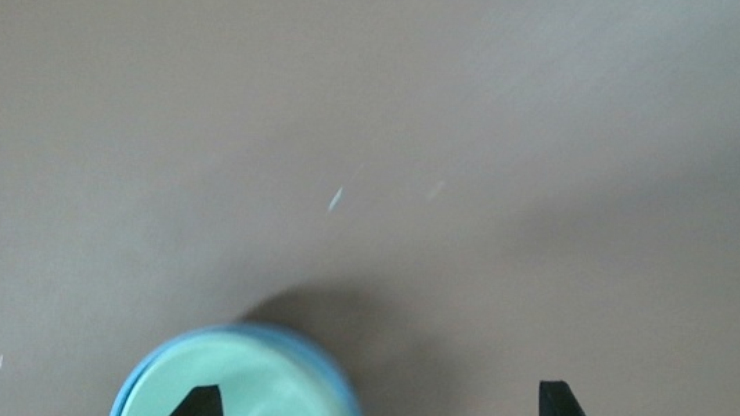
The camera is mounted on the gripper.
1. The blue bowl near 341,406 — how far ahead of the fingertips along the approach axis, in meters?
0.107
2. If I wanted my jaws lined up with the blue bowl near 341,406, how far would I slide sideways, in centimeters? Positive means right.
-2.8
